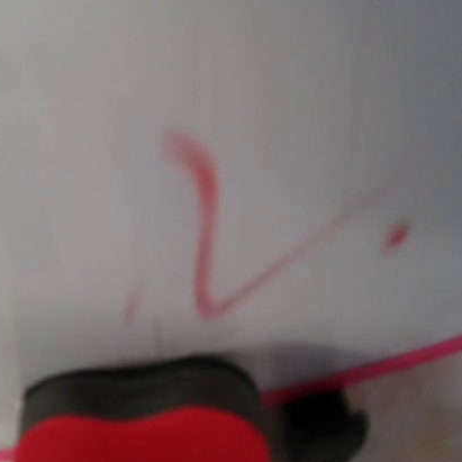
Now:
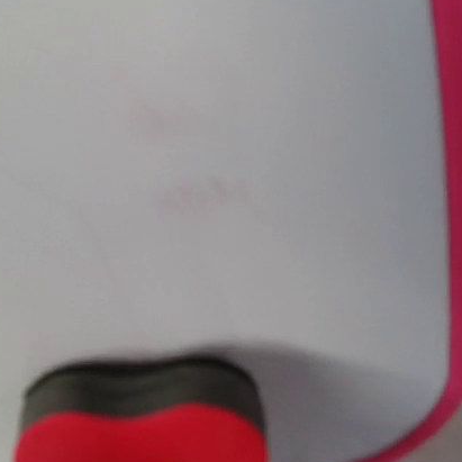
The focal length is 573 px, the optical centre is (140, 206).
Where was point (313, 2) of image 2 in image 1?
out of view
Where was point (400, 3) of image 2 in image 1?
out of view
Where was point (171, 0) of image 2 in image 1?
out of view
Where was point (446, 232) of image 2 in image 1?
out of view
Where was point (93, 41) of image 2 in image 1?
out of view
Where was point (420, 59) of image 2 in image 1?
out of view
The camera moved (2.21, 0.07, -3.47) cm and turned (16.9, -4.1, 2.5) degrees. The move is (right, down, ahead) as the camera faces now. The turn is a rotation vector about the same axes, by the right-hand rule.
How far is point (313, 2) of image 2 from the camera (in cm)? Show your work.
Same point in image 1: out of view, so can't triangulate
Estimated depth ≈ 7.0 cm
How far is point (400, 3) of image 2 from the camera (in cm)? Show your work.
Same point in image 1: out of view, so can't triangulate
Estimated depth ≈ 7.1 cm
